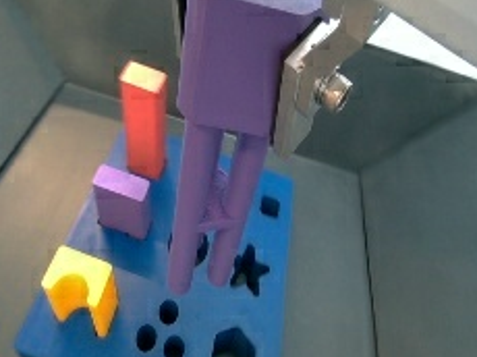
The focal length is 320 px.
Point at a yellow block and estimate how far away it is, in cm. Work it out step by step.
Pixel: (73, 279)
Edge pixels: (44, 276), (117, 304)
Apparent size = √((117 - 44)² + (304 - 276)²) = 78 px
Real size ≈ 6.6 cm
Distance from the camera = focal length · real size / apparent size = 320 · 6.6 / 78 = 27.1 cm
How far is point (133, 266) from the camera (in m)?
0.328
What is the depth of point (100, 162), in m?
0.453
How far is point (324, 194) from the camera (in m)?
0.479
